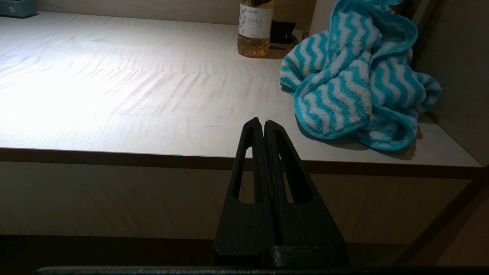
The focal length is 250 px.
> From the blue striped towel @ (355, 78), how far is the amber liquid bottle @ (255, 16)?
approx. 25.4cm
